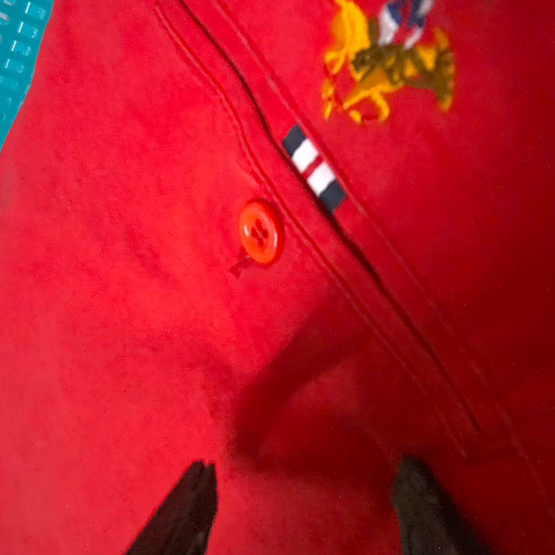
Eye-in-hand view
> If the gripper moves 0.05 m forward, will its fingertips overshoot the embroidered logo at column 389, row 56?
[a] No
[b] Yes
[b]
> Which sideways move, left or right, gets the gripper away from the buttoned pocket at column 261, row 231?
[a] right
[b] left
[a]
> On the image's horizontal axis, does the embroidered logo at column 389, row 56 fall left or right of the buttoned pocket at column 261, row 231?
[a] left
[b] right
[b]
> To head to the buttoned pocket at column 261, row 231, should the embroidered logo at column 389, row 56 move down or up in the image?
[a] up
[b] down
[b]
